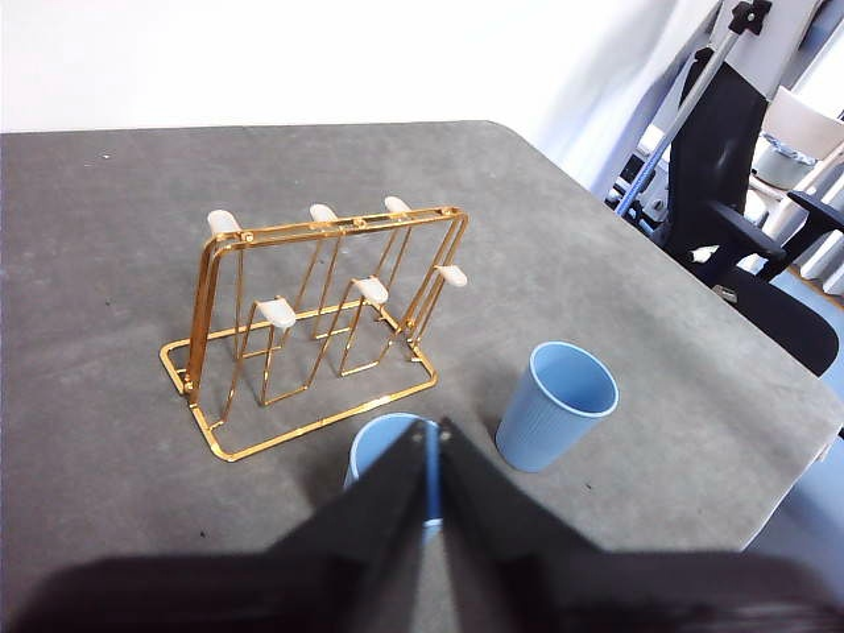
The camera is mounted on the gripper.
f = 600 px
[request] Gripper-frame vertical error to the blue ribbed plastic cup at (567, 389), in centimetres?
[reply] down: 19 cm
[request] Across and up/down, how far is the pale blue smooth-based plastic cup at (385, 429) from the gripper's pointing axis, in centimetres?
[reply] left: 3 cm, then down: 15 cm
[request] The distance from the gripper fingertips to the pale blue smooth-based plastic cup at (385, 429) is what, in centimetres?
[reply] around 29 cm
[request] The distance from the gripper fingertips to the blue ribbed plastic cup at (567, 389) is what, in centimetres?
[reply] around 44 cm
